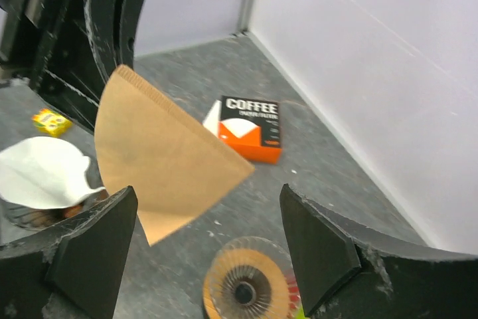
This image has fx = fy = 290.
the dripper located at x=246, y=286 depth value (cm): 34.2
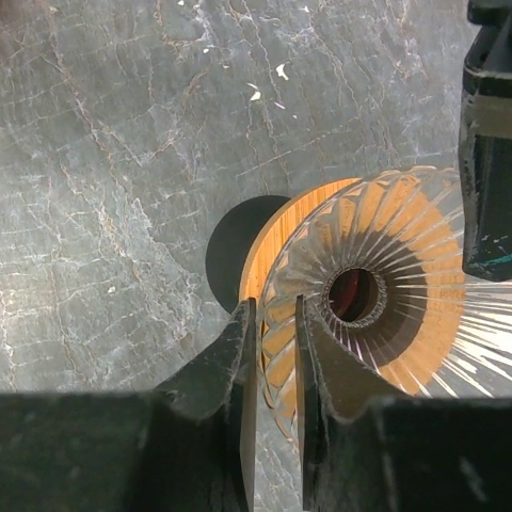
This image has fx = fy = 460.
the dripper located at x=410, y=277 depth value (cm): 19.2
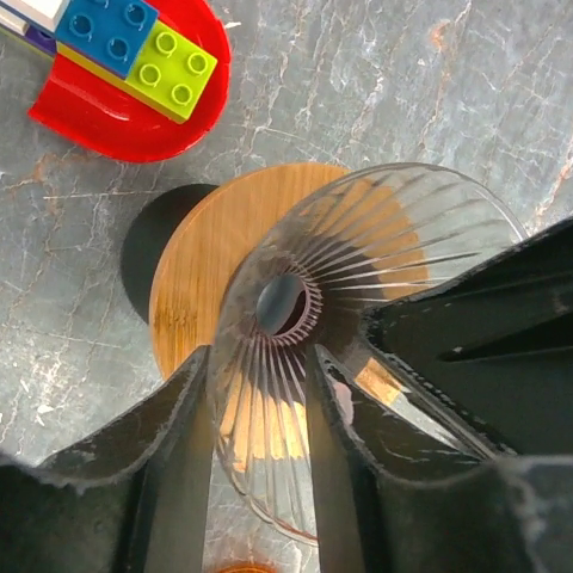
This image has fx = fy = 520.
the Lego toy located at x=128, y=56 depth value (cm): 21.8
